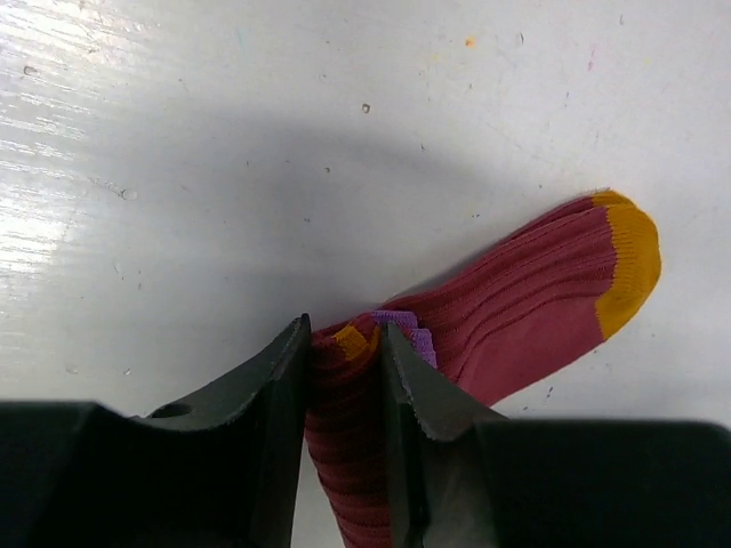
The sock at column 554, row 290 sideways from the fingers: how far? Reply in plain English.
To be in line with the sock at column 554, row 290, the fingertips should slide 8.4 cm right.

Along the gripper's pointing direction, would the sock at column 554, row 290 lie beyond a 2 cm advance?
Yes.

